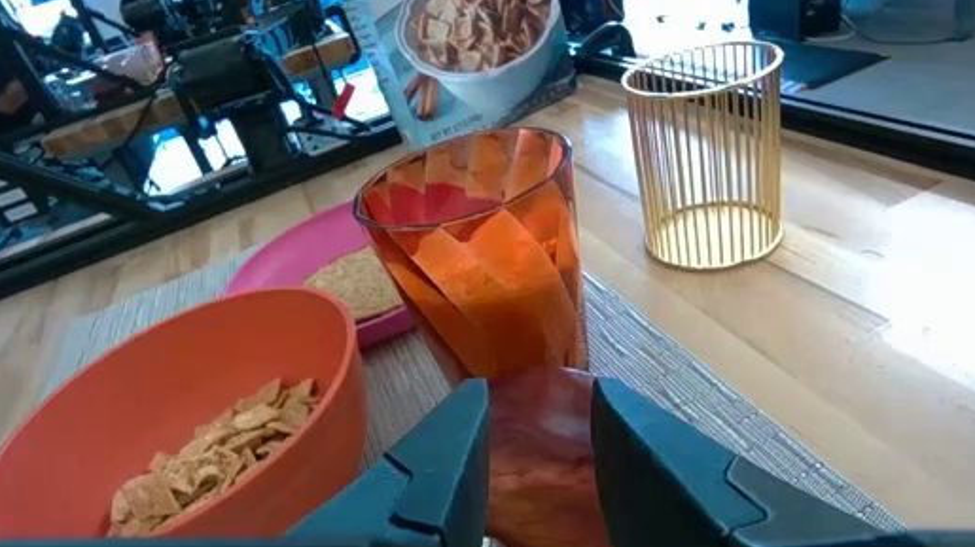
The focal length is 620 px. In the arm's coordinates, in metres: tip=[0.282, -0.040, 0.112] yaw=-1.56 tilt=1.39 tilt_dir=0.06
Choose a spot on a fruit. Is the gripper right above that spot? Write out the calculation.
Fruit: at (536, 466)
Where the gripper would land: below the image
Error right in the image ≈ -0.015 m
Error up in the image ≈ 0.057 m
Image right, in the arm's axes = (cos(yaw), sin(yaw)) = (cos(-1.56), sin(-1.56)) = (0.011, -1.000)
Image up, in the arm's axes = (-sin(yaw), cos(yaw)) = (1.000, 0.011)
Move = error right × image right + error up × image up = -0.015 × (0.011, -1.000) + 0.057 × (1.000, 0.011) = (0.057, 0.016) m
New position = tip + move = (0.282, -0.040) + (0.057, 0.016) = (0.339, -0.024) m
Distance to move = √(0.057² + 0.016²) = 0.059 m
Lined up (within 0.02 m)? 0.059 ≥ 0.02, so no
